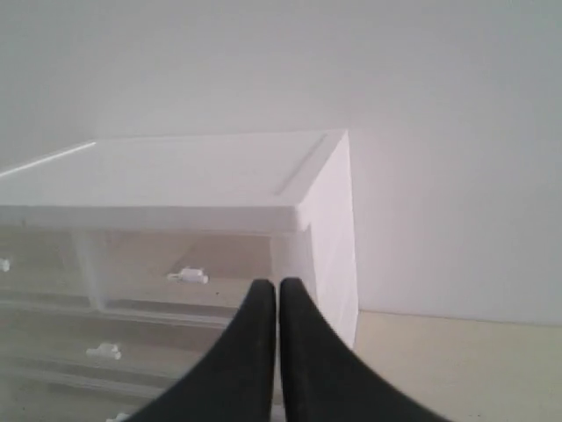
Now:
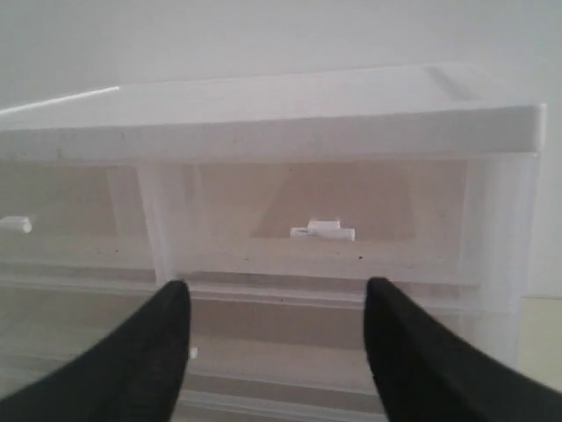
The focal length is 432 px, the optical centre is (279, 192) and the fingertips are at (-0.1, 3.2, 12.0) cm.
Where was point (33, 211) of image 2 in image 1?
[11, 253]
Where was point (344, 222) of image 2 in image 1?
[206, 269]
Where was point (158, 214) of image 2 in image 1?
[89, 261]
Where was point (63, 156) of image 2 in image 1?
[26, 223]
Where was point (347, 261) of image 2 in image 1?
[209, 295]
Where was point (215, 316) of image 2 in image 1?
[132, 330]
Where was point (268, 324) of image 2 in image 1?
[166, 337]
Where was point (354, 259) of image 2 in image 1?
[213, 294]
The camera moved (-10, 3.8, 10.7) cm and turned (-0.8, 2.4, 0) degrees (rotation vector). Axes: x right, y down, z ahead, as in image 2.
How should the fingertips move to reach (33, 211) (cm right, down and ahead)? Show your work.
In image 1: (11, 253)
Lens distortion: small
Without the rotation = (11, 253) rotated by (0.8, -2.4, 0) degrees = (-14, 248)
Parallax in x = -14 - 33 = -47 px
Pixels from centre = -14 - 279 = -293 px
Depth = (focal length · move right - pixels from centre · move ahead) / parallax = (432 · (-10) - (-293) · 10.7) / (-47) = (-4320 - (-3135.1)) / (-47) = -1184.9 / (-47) = 25.2 cm
Right of the camera ≈ -14.2 cm
Down from the camera ≈ 1.1 cm
Offset = (right, down, depth) - fingertips = (-14.2, 1.1, 25.2) - (-0.1, 3.2, 12.0) = (-14.1, -2.1, 13.2) cm
Would closing now pinch that exact spot? no
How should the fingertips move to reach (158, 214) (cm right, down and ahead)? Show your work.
In image 1: (89, 261)
Lens distortion: small
Without the rotation = (89, 261) rotated by (0.8, -2.4, 0) degrees = (67, 256)
Parallax in x = 67 - 158 = -91 px
Pixels from centre = 67 - 279 = -212 px
Depth = (focal length · move right - pixels from centre · move ahead) / parallax = (432 · (-10) - (-212) · 10.7) / (-91) = (-4320 - (-2268.4)) / (-91) = -2051.6 / (-91) = 22.5 cm
Right of the camera = (x - centre x) · depth / focal length = (158 - 279) · 22.5 / 432 = -6.3 cm
Down from the camera = (y - centre y) · depth / focal length = (214 - 192) · 22.5 / 432 = 1.1 cm
Offset = (right, down, depth) - fingertips = (-6.3, 1.1, 22.5) - (-0.1, 3.2, 12.0) = (-6.2, -2.1, 10.5) cm
Would closing now pinch that exact spot? no
